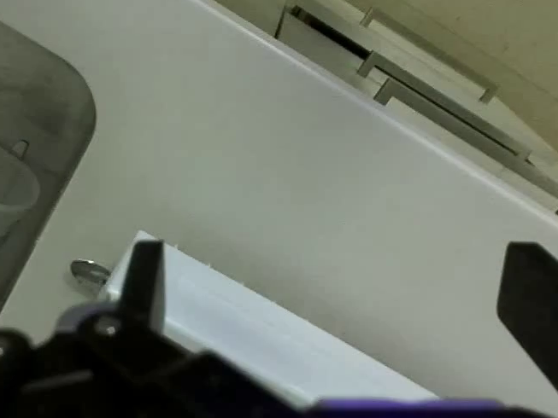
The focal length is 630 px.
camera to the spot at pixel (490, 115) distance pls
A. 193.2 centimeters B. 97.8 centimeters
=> B
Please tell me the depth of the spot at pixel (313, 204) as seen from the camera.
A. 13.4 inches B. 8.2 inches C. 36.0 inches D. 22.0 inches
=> D
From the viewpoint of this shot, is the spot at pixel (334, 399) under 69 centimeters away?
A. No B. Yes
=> B
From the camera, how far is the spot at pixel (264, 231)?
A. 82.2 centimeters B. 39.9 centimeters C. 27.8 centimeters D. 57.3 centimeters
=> D
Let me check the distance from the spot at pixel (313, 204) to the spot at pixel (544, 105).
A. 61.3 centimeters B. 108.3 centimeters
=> B
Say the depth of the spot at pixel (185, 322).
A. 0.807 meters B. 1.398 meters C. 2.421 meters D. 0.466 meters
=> D
